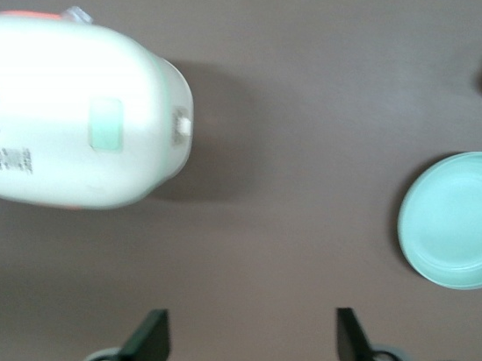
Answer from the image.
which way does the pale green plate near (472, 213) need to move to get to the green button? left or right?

left

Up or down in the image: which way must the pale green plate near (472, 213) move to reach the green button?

up

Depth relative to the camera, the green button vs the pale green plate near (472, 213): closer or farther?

closer

